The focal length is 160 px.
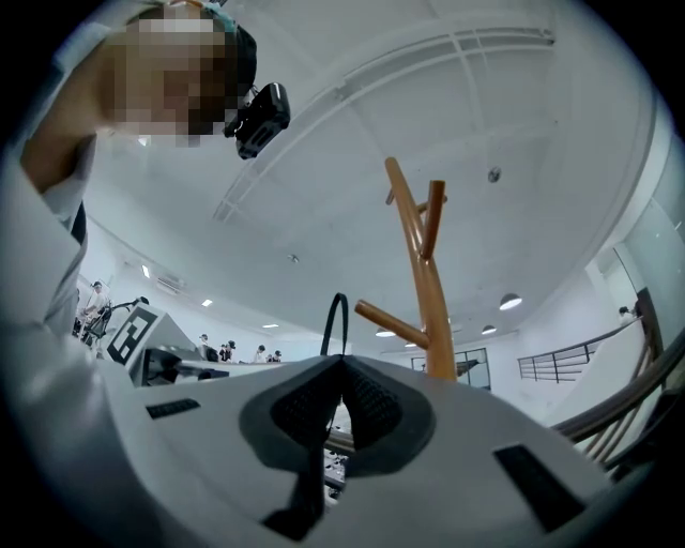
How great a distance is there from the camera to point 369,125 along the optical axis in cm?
158.0

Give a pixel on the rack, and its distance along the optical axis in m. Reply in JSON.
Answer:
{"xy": [422, 268], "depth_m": 0.196}

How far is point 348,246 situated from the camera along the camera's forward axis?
11.135 ft

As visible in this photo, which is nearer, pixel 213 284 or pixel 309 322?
pixel 213 284

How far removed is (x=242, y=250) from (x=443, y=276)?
188.34 inches

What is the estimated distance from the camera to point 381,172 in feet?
6.911

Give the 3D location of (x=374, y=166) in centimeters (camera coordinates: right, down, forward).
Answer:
(42.0, -153.9, 203.9)

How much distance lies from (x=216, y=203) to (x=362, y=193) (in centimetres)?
254.4

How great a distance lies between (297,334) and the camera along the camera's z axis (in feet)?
22.838

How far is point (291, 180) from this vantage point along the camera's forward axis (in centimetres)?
223.7

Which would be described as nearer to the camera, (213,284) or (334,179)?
(334,179)

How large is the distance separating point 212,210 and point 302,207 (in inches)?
67.98

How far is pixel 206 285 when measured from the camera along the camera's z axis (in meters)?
2.616

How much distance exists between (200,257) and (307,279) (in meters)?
2.411

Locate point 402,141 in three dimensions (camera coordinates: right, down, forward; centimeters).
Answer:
(76.4, -173.7, 170.2)

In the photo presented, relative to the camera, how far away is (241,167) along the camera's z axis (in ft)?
5.950

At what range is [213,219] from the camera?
2.554 metres
